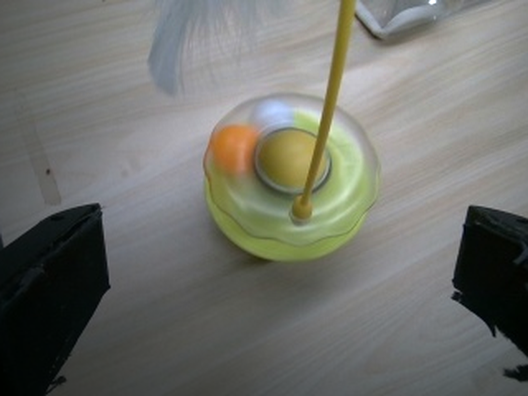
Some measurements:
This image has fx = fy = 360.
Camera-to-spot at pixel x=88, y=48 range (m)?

0.246

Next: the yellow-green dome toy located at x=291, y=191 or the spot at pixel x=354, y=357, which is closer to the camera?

yellow-green dome toy located at x=291, y=191

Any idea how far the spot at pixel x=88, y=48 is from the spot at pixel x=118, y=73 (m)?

0.031

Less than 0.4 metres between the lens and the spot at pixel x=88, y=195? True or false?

true

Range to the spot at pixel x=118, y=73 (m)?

0.242

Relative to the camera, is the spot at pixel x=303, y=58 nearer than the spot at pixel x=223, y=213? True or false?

false

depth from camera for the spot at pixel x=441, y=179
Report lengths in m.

0.245

